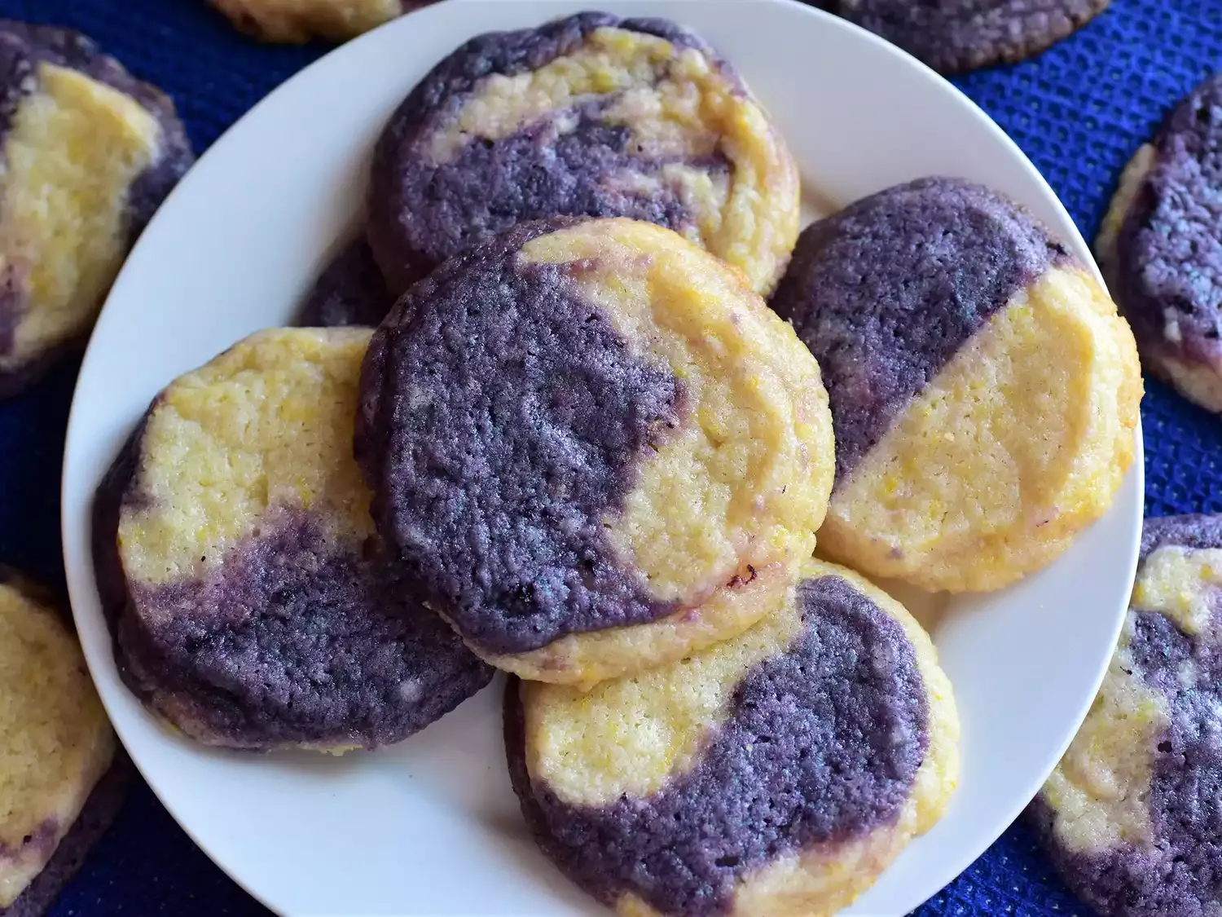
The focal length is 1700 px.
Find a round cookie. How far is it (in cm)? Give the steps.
Location: (595, 447)
Opposite edges: (383, 325), (797, 564)
Size in the image = sqrt((797 - 383)^2 + (564 - 325)^2) = 478 px
Actual size: about 7.0 cm
Depth = focal length * actual size / size in the image = 1700 * 7.0 / 478 = 24.9 cm
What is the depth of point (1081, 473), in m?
0.259
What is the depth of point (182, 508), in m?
0.256
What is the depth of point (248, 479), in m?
0.258
